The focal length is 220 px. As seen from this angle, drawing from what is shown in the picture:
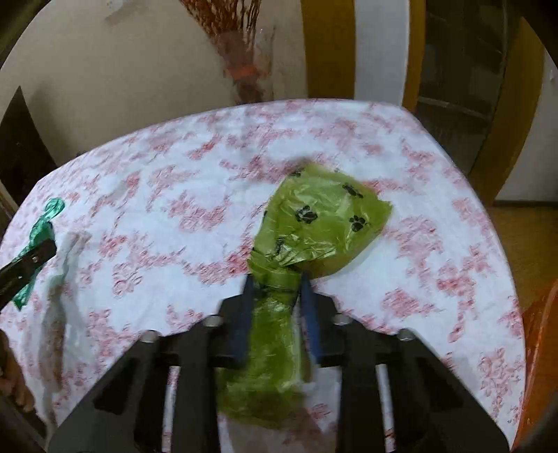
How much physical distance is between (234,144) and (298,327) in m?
0.207

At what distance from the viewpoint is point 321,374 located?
0.092 m

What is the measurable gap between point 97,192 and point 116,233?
0.128 metres

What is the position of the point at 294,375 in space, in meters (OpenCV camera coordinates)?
(0.008, 0.073, 0.087)

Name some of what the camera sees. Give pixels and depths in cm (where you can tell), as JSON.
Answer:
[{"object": "dark green bag", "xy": [49, 216]}, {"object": "lime bag", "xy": [321, 216], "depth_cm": 13.8}, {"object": "worktop", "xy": [174, 167], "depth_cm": 22.1}]

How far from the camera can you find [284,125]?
0.827 ft

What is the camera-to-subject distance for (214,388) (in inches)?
1.95

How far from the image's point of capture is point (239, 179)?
192mm

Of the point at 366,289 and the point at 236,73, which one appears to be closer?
the point at 366,289

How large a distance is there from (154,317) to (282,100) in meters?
0.728

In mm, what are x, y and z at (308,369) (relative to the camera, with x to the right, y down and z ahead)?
(15, 73, 92)

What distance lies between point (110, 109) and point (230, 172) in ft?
2.898

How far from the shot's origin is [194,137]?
26.4 centimetres

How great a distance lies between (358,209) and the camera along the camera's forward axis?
138mm

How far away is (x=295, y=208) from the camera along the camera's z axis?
0.469 feet

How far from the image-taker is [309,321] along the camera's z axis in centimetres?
8.5

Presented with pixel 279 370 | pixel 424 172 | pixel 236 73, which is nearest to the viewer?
pixel 279 370

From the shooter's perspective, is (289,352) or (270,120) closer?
(289,352)
